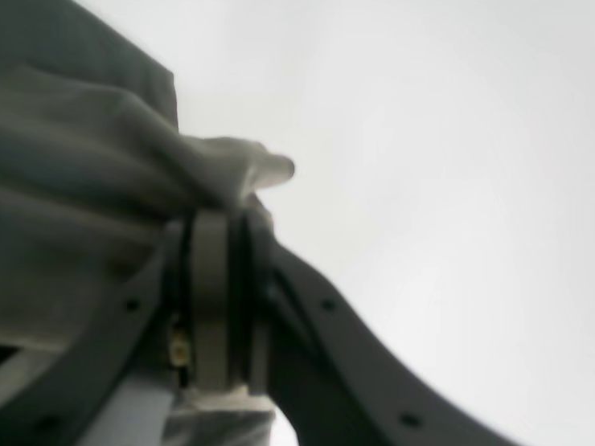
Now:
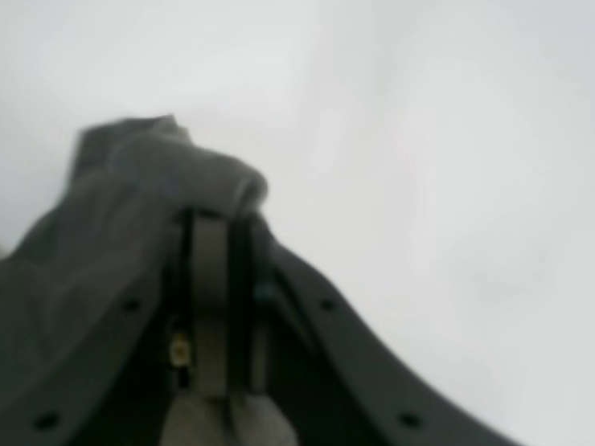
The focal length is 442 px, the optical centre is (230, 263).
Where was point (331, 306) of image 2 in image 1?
on the gripper
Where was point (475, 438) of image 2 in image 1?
on the gripper
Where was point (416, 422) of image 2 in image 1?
on the gripper
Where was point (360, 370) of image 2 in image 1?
on the gripper
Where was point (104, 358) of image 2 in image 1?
on the gripper
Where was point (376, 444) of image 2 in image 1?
on the gripper
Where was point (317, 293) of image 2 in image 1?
on the gripper
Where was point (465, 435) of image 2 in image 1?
on the gripper
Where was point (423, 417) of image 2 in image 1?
on the gripper
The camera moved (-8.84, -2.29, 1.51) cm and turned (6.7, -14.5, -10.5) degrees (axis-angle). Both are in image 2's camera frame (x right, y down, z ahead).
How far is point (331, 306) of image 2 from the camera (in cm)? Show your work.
In image 1: it moves with the camera, so can't triangulate
Depth ≈ 8.5 cm
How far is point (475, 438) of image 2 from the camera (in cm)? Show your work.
In image 1: it moves with the camera, so can't triangulate
Depth ≈ 5.5 cm
